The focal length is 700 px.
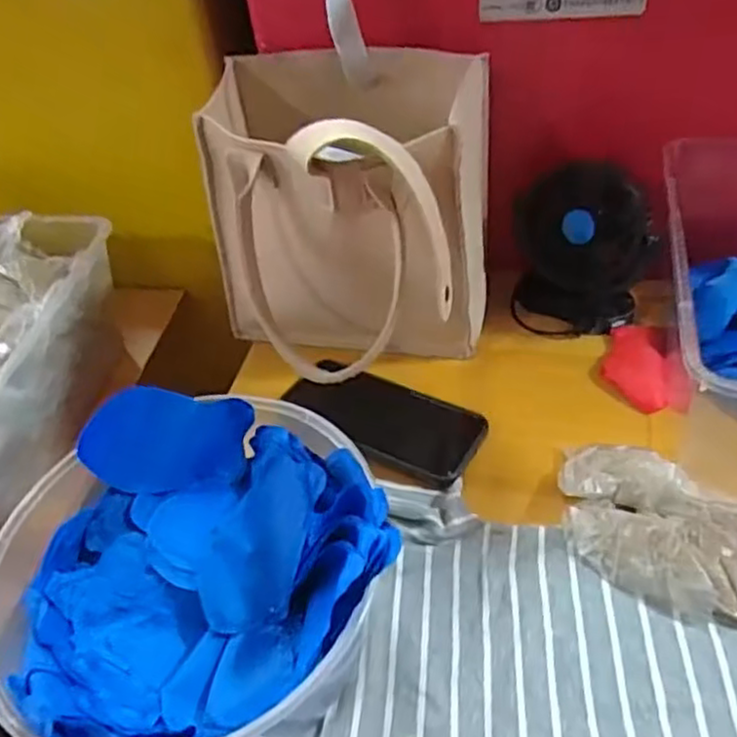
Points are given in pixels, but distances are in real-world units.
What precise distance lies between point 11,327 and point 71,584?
0.817 feet

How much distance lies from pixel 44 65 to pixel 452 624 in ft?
2.566

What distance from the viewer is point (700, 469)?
524 mm

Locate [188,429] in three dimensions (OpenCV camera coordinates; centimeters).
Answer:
(-12.1, 4.1, 47.0)

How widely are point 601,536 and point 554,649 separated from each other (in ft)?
0.274

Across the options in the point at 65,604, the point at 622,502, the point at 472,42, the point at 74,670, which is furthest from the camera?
the point at 472,42

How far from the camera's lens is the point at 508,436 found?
0.569 m

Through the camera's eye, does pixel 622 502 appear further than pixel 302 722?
Yes

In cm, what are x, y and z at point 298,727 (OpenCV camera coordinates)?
(-4.1, 20.9, 40.7)

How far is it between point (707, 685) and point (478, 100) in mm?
436

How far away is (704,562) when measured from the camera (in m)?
0.437

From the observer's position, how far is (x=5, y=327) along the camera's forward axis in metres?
0.583

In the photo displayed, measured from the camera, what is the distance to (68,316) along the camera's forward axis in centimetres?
61.7

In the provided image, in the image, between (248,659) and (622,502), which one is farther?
(622,502)

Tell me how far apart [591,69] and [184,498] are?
0.477 m

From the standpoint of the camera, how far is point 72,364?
63.2 cm

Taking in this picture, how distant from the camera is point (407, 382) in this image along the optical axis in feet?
2.027

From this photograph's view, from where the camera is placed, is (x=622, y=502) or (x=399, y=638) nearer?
(x=399, y=638)

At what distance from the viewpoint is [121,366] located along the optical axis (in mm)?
724

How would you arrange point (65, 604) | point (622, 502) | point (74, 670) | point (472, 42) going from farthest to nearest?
point (472, 42) → point (622, 502) → point (65, 604) → point (74, 670)

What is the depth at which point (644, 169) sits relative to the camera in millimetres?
627

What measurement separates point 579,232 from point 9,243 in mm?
539

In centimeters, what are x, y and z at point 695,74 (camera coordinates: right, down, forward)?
(26.8, -24.1, 57.5)
